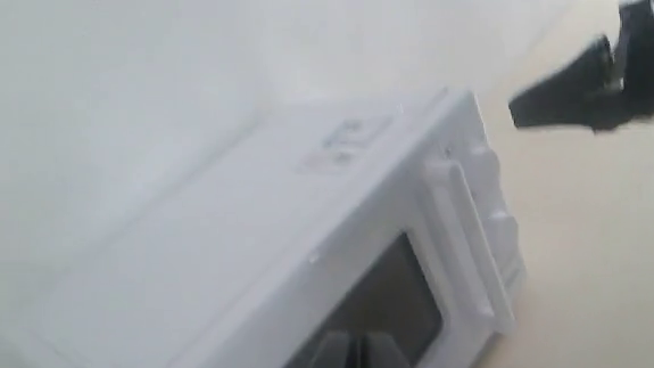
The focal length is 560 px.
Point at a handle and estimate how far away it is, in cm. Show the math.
Pixel: (446, 177)
Edge pixels: (454, 252), (487, 241)
Size in the image = √((487 - 454)² + (252 - 241)²) = 35 px
Actual size ≈ 3.1 cm
Depth = focal length × actual size / size in the image = 560 × 3.1 / 35 = 49.6 cm
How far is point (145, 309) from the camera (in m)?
0.451
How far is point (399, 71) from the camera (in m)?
0.908
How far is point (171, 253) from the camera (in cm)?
51.7
